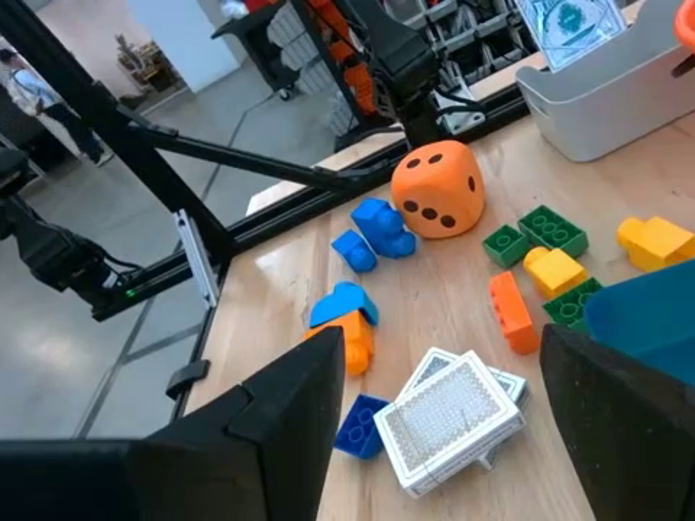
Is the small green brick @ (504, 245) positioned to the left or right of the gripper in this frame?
Relative to the gripper, the small green brick @ (504, 245) is on the right.
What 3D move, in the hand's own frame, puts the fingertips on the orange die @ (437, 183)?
The fingertips will meet the orange die @ (437, 183) after a gripper-frame move of 33mm to the right, 36mm down and 385mm forward.
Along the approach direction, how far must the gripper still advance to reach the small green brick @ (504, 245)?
In the pointing direction, the distance still to close between the jaws and the small green brick @ (504, 245) is 323mm.
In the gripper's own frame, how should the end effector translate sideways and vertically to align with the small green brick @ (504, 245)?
The in-plane displacement from the gripper axis to the small green brick @ (504, 245) amounts to 92mm to the right and 83mm down.
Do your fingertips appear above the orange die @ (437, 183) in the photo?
No.
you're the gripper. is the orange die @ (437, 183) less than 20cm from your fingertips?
No.
